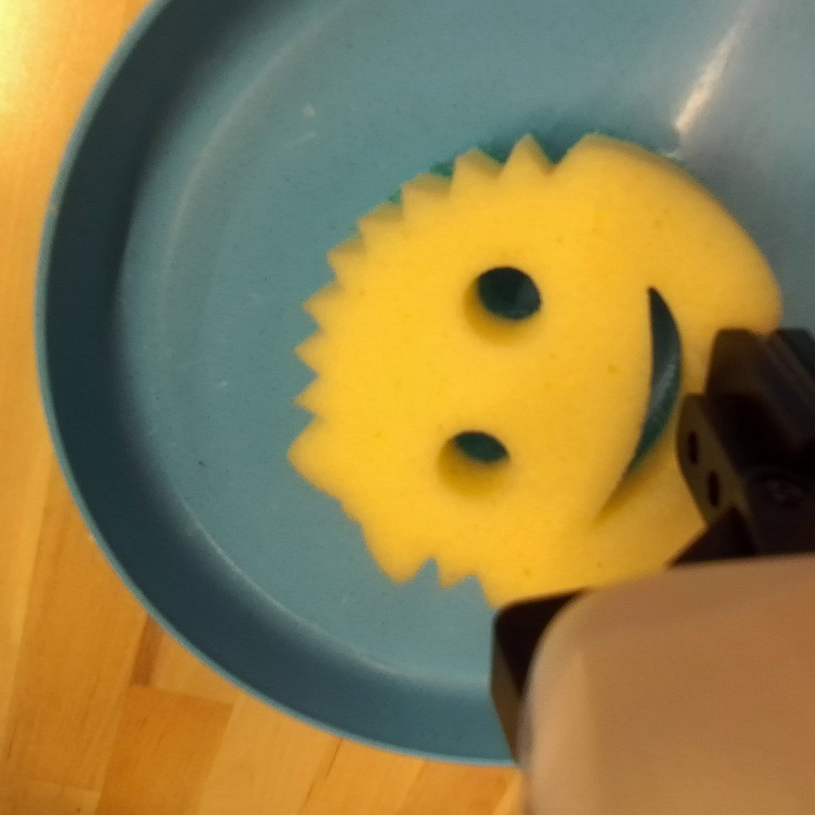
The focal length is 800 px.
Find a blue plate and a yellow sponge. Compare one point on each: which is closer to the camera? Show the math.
Blue plate: pixel (86, 378), depth ≈ 19.5 cm
Yellow sponge: pixel (565, 370), depth ≈ 16.2 cm
Depths: 16.2 < 19.5
Closer to the camera: yellow sponge
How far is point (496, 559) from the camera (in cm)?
17.6
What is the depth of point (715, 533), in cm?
11.1
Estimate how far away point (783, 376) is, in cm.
13.3
